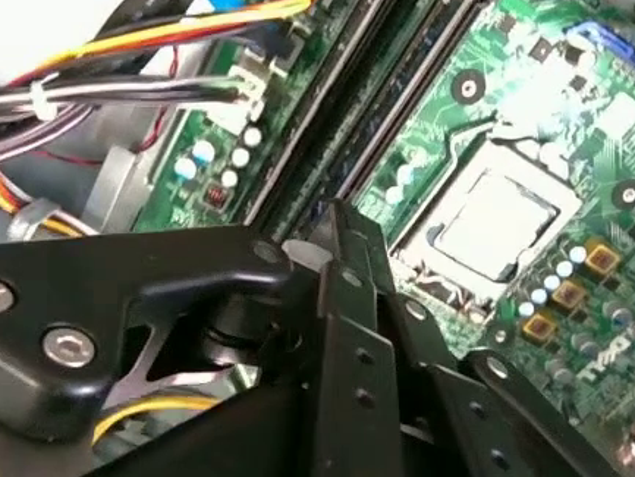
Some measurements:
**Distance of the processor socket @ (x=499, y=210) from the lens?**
Around 8.5 inches

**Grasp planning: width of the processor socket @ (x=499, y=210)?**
Around 2.2 inches

